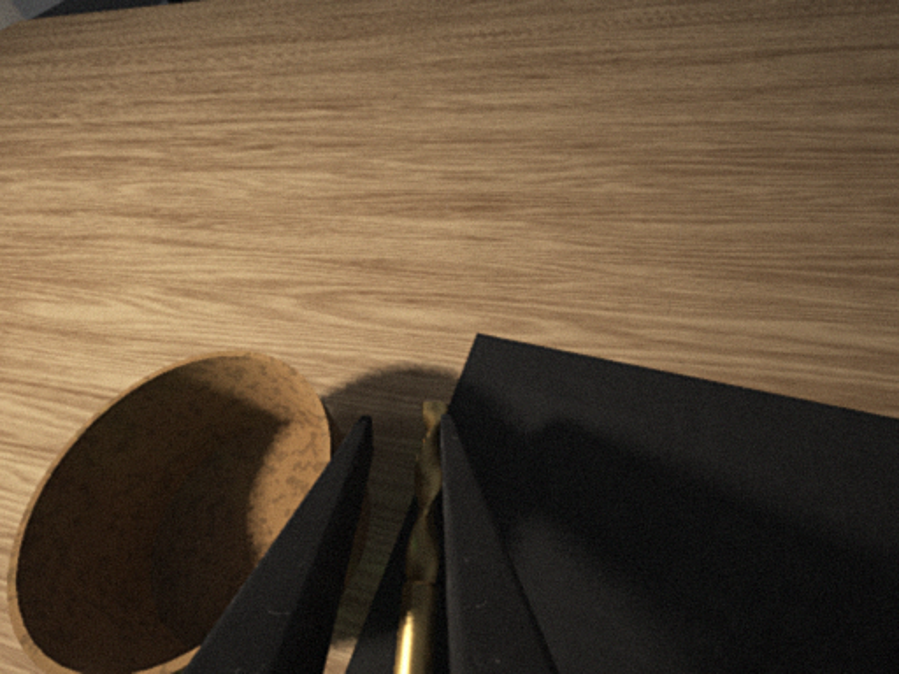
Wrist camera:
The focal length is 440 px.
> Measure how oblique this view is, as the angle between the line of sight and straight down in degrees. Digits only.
37
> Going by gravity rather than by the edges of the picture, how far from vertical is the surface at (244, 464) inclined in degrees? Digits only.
90
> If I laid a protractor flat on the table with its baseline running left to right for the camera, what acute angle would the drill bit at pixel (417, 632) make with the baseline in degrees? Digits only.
87
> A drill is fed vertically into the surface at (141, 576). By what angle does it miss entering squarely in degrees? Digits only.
84
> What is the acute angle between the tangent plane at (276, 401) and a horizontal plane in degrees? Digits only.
86
